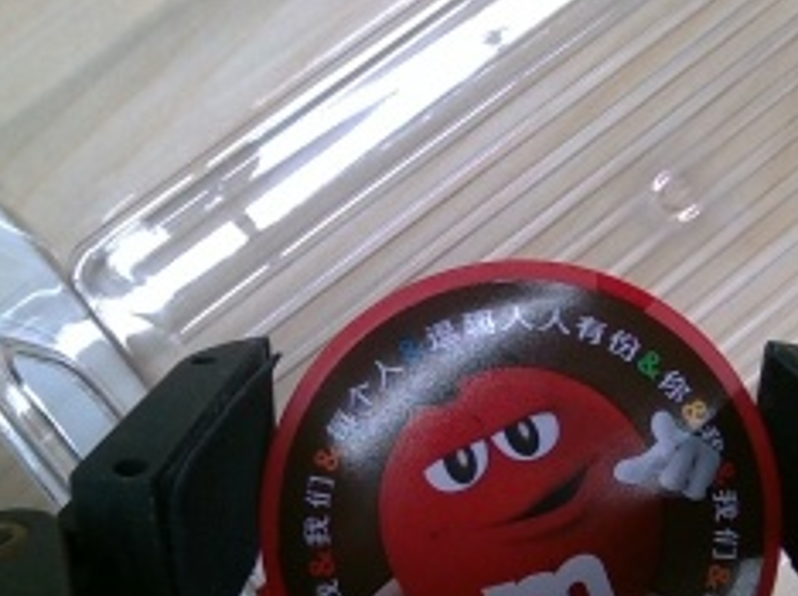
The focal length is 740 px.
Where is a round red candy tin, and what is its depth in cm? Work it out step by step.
Location: (520, 498)
Edges: (264, 522), (775, 522)
Span in pixels = 775 - 264 = 511 px
Real span ≈ 5.3 cm
Distance from the camera = focal length · real span / span in pixels = 740 · 5.3 / 511 = 7.7 cm
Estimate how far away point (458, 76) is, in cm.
18.2
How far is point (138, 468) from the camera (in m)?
0.068
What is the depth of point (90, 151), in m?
0.174
